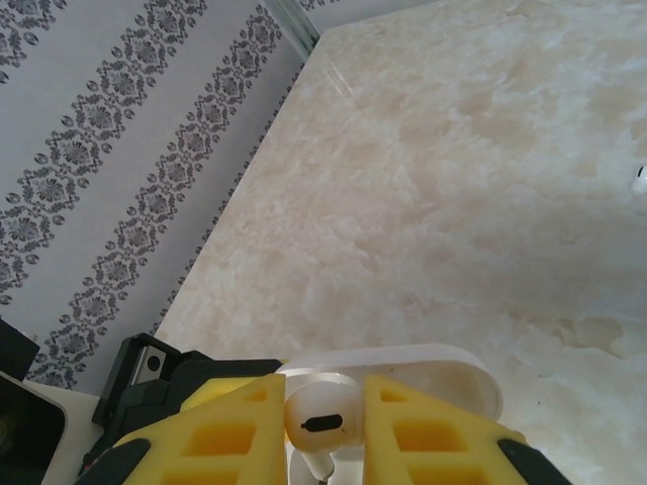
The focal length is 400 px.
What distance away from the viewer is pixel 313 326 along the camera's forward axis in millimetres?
434

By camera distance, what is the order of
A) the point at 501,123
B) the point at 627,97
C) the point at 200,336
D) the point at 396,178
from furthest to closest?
1. the point at 200,336
2. the point at 396,178
3. the point at 501,123
4. the point at 627,97

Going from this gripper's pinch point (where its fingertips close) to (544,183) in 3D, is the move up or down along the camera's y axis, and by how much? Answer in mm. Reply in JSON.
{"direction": "up", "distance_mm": 93}

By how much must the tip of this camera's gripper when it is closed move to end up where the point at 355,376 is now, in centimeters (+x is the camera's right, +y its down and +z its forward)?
(0.7, -0.4, 0.3)

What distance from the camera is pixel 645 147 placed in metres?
0.33

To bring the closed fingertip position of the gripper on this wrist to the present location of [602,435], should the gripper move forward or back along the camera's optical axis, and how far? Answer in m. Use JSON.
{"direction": "forward", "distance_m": 0.167}

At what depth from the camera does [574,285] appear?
1.016 feet

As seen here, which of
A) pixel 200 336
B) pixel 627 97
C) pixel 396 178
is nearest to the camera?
pixel 627 97

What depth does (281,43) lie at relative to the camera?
749 millimetres

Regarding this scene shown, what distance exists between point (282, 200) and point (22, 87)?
34.8cm

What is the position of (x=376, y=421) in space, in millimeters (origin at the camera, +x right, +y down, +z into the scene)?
(9, 31, 69)

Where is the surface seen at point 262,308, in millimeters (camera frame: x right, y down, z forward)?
(-76, 76, 491)

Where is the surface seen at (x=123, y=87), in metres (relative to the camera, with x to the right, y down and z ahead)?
(-0.287, -0.229, 0.566)

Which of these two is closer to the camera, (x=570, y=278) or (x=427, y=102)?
(x=570, y=278)

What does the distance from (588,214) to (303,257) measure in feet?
0.98

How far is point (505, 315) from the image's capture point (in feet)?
1.08

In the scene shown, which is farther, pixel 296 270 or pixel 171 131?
pixel 171 131

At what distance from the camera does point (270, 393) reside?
0.266 feet

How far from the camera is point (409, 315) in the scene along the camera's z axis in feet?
1.24

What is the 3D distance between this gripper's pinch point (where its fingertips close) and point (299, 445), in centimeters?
1.2

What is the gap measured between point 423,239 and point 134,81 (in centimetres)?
47.4

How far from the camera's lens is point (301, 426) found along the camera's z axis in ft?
0.29

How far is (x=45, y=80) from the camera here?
1.636 ft

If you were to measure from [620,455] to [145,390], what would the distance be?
11.35 inches

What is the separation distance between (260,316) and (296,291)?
0.190ft

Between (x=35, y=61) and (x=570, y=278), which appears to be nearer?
(x=570, y=278)

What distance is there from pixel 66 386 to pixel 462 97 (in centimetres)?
67.0
